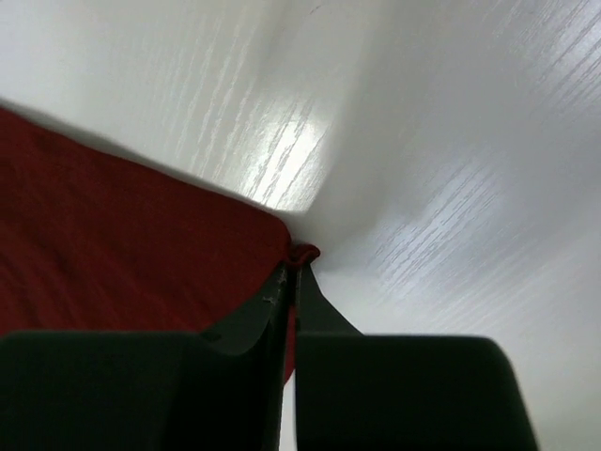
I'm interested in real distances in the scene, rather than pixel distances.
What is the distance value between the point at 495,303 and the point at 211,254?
119 mm

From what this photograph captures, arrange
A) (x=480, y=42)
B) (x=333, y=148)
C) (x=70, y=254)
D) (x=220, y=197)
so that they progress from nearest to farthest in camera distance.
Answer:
1. (x=480, y=42)
2. (x=333, y=148)
3. (x=220, y=197)
4. (x=70, y=254)

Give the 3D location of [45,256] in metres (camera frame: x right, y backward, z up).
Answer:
(-0.134, -0.186, -0.017)

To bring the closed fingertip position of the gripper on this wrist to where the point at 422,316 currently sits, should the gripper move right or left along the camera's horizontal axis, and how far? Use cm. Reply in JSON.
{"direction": "right", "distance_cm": 5.4}

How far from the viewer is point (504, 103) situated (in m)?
0.107

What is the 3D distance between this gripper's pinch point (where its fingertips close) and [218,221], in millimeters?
37

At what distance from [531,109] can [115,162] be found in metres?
0.148

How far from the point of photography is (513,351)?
0.155 meters

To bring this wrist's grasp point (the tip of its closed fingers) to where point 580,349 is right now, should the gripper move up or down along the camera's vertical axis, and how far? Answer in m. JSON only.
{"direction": "down", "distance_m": 0.032}

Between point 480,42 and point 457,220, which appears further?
point 457,220

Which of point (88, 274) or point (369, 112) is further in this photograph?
point (88, 274)

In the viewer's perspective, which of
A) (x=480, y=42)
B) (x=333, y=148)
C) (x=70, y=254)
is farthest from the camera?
(x=70, y=254)

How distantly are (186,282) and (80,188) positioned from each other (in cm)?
6.2

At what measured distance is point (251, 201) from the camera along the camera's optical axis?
0.143 meters

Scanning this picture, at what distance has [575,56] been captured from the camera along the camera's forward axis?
9.8 centimetres

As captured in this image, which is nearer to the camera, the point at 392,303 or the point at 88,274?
the point at 392,303

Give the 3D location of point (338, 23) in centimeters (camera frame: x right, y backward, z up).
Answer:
(0.9, -10.5, 5.7)

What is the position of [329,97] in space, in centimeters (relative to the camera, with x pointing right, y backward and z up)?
(0.6, -11.7, 4.0)

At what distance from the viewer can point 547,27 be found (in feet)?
0.315

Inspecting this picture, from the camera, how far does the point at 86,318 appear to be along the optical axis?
0.205 metres

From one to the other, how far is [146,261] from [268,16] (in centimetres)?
12.1

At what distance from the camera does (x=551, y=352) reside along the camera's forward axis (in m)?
0.151

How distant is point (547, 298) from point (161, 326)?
180 mm

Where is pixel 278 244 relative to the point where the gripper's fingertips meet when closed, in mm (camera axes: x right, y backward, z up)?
(-6, 0, 10)

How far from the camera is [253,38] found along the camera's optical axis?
0.112m

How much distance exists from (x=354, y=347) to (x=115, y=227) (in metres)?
0.161

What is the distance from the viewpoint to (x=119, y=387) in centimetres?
3.1
